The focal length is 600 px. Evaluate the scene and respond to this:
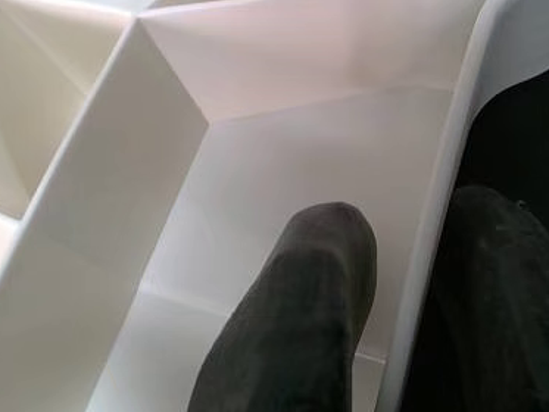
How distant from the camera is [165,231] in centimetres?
15.3

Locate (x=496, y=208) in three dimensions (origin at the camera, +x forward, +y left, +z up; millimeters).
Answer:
(80, -31, 0)

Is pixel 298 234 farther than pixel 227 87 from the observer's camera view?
No

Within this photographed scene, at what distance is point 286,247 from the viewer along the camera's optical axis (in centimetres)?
7.7

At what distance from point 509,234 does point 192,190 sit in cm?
9.8

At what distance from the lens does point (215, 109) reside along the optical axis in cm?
16.1

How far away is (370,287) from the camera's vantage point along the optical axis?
0.276ft

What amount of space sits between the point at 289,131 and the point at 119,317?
2.37 inches

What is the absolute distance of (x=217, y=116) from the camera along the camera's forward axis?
6.42 inches

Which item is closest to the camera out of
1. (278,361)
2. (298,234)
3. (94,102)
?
(278,361)

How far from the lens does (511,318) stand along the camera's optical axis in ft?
0.204

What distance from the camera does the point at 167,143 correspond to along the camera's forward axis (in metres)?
0.151

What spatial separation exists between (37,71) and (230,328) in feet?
0.387

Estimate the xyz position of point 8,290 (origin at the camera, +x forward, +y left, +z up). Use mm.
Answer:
(116, 48, -15)

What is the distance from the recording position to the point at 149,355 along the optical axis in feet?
0.456

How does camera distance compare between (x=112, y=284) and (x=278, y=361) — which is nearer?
(x=278, y=361)

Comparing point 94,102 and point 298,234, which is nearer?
point 298,234

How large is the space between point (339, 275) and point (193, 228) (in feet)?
0.280

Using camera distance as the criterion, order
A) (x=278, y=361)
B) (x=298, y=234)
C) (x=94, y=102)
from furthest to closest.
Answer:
(x=94, y=102), (x=298, y=234), (x=278, y=361)

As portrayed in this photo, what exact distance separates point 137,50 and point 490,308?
0.338ft

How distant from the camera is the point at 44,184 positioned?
0.401 ft

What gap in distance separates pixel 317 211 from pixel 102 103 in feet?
0.216

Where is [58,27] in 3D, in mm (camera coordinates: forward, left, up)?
(154, 54, 45)
